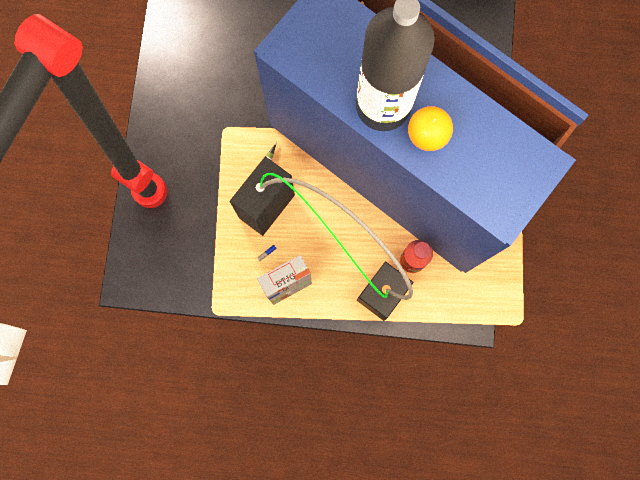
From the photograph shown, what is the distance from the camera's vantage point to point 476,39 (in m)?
1.151

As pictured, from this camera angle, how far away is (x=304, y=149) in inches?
56.65

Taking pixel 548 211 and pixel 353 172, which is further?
pixel 548 211

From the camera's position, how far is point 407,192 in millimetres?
1196

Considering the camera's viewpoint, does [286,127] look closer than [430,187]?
No

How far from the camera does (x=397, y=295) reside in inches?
50.31

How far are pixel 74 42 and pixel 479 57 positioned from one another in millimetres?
661

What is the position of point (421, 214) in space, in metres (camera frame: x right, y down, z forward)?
(0.182, -0.046, 1.252)

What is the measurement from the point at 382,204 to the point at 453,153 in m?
0.304

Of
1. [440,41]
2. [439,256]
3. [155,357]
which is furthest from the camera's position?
[155,357]

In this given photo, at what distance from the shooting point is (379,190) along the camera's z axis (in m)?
1.309

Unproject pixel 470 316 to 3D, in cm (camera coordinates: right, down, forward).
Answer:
(30.1, 15.3, 139.5)

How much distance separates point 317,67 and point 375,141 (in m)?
0.154

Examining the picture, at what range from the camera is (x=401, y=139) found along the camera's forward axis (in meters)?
1.102

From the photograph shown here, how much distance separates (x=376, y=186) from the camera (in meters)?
1.300

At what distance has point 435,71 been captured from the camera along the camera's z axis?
1.122 metres

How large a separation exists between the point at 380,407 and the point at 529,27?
137.5 cm
